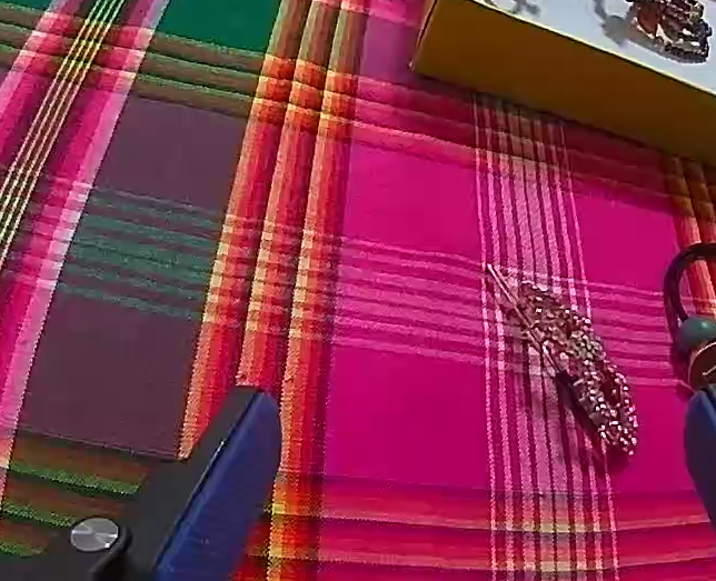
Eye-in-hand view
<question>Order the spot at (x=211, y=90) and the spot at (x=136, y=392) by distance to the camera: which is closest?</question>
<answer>spot at (x=136, y=392)</answer>
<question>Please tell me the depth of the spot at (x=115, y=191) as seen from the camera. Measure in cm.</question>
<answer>16.9</answer>
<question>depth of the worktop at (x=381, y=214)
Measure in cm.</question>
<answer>18.5</answer>
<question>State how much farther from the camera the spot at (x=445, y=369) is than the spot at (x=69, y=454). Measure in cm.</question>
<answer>3.0</answer>
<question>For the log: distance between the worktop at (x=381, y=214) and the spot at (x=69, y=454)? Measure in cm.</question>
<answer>10.2</answer>
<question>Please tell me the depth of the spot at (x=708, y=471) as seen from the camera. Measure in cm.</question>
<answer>9.9</answer>
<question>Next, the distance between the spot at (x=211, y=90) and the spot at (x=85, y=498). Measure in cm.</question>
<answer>11.9</answer>
